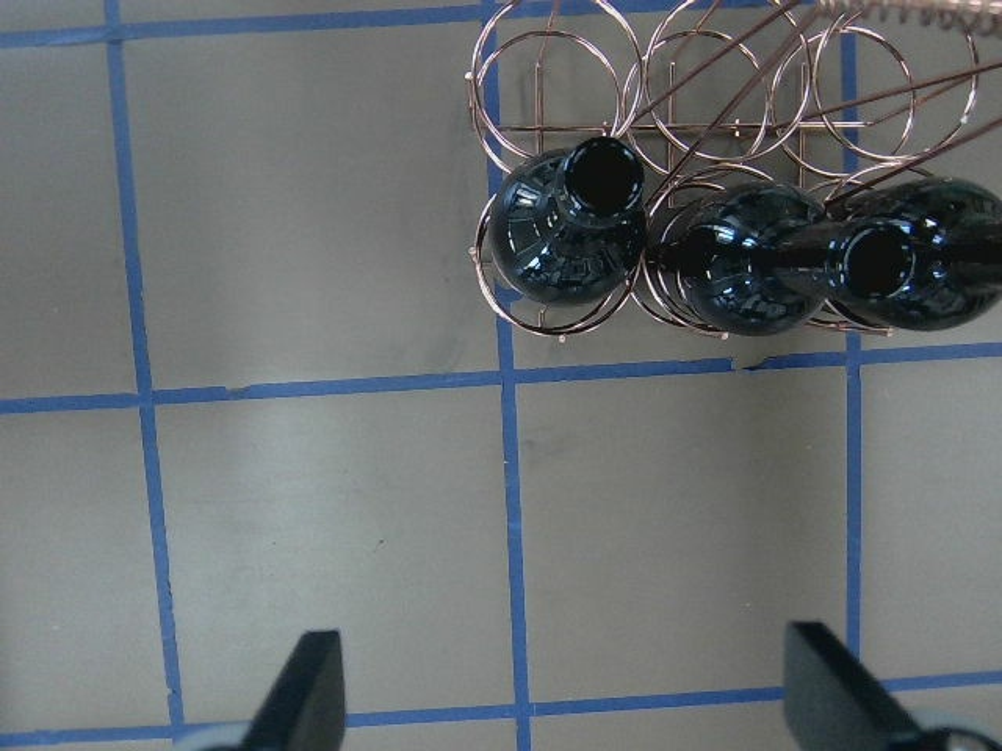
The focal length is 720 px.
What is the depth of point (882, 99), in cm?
46.6
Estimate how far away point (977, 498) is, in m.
0.507
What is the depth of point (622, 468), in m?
0.499
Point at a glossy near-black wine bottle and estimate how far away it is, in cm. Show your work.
Pixel: (717, 241)
Opposite edges: (734, 332), (737, 186)
Span in the image = √((737 − 734)² + (332 − 186)²) = 146 px
Actual span ≈ 6.6 cm
Distance from the camera = focal length × actual span ÷ span in the image = 720 × 6.6 ÷ 146 = 32.5 cm
